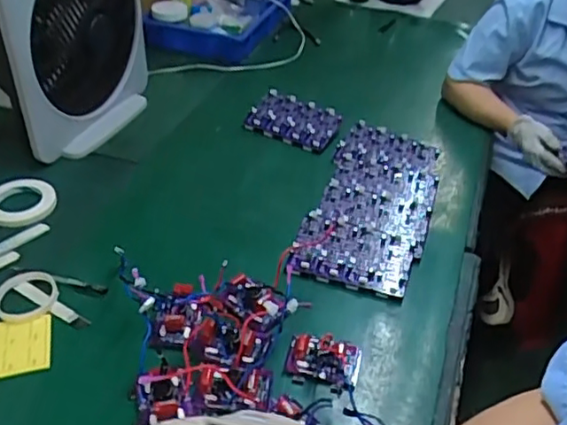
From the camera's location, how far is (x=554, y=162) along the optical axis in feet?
3.890

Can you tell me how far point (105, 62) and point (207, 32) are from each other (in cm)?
43.2

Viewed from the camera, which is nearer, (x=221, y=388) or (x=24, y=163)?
(x=221, y=388)

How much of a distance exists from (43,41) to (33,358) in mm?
559

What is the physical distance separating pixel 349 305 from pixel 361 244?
10.9cm

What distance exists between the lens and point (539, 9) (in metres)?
1.298

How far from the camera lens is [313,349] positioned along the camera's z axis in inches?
32.96

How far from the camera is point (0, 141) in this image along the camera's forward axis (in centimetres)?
127.1

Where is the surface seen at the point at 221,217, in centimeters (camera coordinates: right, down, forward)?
(-12.7, 1.0, 126.3)

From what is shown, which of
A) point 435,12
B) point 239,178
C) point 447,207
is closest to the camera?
point 447,207

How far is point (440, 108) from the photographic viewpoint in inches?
55.43

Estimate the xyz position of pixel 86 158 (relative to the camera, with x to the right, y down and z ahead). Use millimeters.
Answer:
(-391, -108, 1213)

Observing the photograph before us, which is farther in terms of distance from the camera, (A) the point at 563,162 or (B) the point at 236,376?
(A) the point at 563,162

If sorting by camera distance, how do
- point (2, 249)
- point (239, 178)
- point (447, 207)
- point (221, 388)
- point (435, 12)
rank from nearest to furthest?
point (221, 388) < point (2, 249) < point (447, 207) < point (239, 178) < point (435, 12)

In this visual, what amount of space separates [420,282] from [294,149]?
421mm

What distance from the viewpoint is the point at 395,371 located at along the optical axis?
2.767ft

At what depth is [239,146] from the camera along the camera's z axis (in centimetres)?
128.3

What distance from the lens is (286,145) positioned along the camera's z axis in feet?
4.198

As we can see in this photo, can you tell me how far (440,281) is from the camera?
39.50 inches

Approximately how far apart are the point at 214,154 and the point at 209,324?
50.7 centimetres

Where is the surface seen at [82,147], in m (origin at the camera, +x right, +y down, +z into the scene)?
(-0.404, -0.131, 1.230)

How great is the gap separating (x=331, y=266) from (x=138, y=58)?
72.6 cm

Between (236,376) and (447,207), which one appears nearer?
(236,376)
